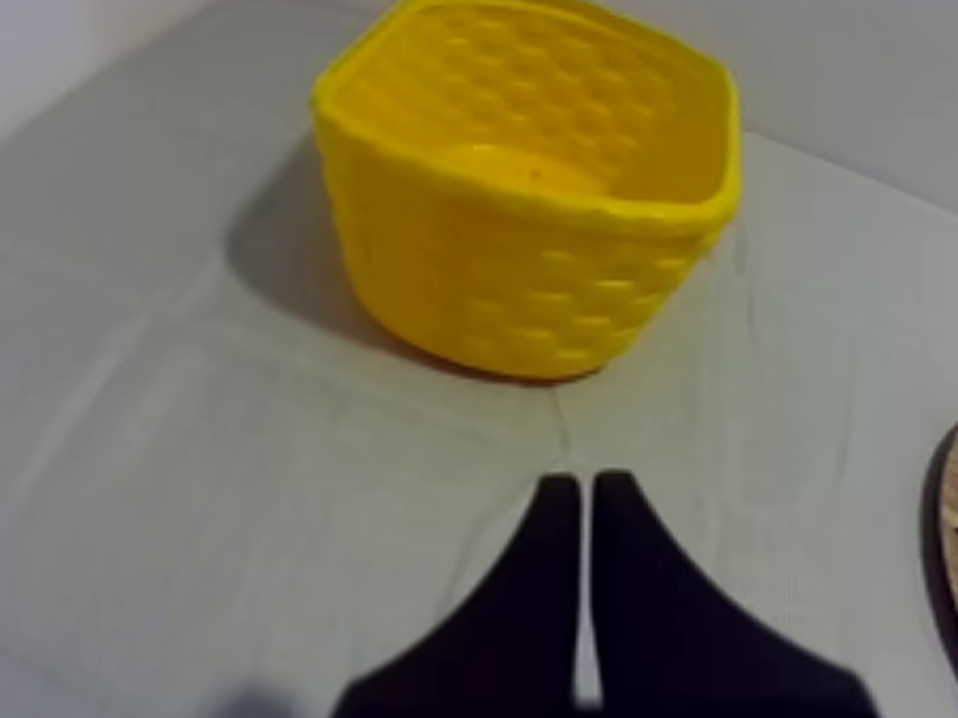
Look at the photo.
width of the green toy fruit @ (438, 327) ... Not in frame
